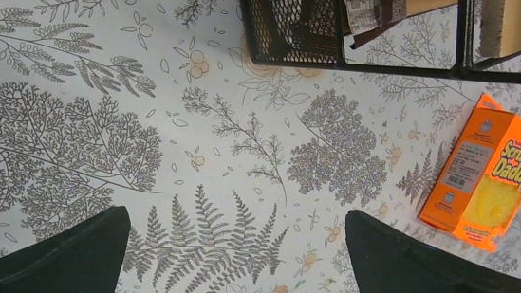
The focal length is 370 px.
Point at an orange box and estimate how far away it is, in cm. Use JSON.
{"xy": [498, 158], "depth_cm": 36.8}
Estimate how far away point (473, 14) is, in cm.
12.0
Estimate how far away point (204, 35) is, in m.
0.244
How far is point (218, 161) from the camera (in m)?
0.278
